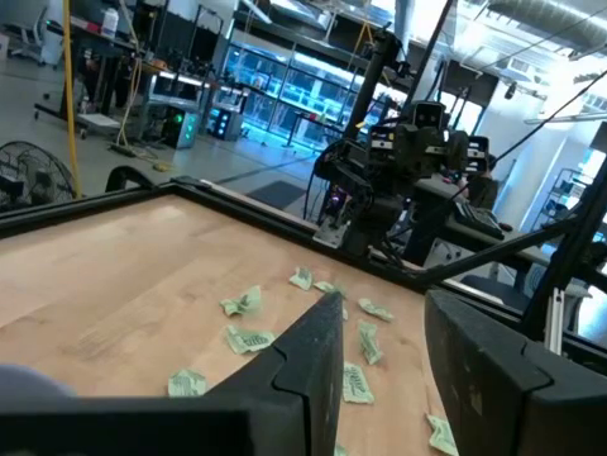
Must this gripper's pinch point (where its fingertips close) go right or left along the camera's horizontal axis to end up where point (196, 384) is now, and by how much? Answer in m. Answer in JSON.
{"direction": "left", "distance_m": 0.109}

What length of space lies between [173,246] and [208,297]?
0.134 metres

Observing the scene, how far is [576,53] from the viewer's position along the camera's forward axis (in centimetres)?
407.2

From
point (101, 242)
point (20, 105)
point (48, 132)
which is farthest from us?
point (20, 105)

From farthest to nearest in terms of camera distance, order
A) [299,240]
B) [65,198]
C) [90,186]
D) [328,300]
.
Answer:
[90,186], [65,198], [299,240], [328,300]

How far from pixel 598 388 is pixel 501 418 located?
1.6 cm

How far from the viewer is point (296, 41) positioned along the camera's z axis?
5169mm

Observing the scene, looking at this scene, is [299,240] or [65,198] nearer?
[299,240]

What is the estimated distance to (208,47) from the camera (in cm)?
487.8

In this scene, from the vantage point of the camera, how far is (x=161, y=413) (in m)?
0.036

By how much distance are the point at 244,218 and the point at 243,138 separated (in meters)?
4.900

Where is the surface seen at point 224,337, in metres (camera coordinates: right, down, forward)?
(-0.080, 0.112, 0.427)

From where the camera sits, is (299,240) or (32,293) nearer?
(32,293)

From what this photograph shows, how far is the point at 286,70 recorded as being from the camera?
16.961 ft

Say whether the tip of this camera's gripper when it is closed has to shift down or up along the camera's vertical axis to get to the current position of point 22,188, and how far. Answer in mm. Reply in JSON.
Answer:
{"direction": "up", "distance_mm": 174}

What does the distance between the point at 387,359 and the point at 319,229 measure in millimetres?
383

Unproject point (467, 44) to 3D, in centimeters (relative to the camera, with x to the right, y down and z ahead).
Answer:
(194.3, -216.9, 468.6)

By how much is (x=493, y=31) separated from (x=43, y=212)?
5.271 meters

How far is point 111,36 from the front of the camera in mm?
4208

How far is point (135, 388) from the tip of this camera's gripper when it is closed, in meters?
0.285

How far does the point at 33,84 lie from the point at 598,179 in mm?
6466

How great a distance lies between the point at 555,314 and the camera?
65.5 cm

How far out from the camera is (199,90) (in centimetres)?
503.7

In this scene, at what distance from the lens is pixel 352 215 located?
767 millimetres

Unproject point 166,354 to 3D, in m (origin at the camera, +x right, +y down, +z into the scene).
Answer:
(-0.120, 0.112, 0.374)

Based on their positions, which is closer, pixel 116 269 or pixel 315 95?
pixel 116 269

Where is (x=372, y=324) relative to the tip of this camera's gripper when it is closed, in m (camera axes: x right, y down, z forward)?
(0.075, 0.114, 0.452)
